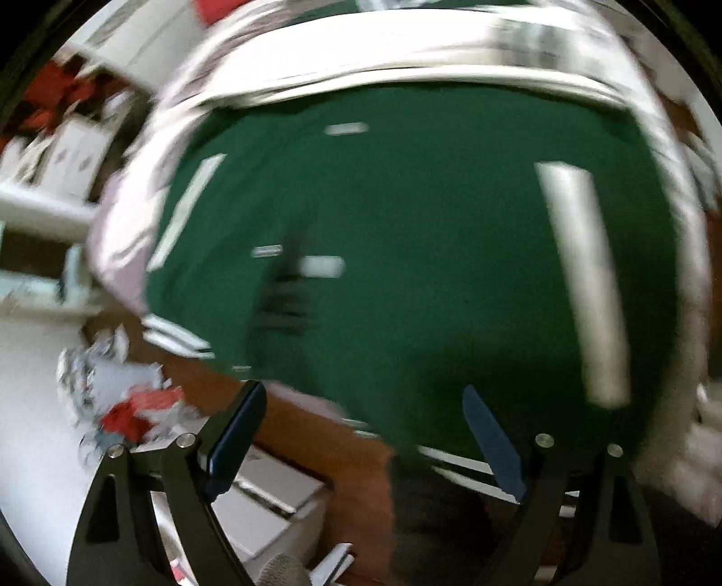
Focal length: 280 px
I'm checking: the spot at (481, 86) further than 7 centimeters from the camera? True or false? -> true
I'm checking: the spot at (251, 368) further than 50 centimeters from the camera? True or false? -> false
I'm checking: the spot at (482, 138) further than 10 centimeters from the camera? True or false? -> true
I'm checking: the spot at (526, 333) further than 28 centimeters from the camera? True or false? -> false
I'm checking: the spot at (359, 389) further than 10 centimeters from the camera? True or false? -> true
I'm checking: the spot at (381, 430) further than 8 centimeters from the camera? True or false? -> true
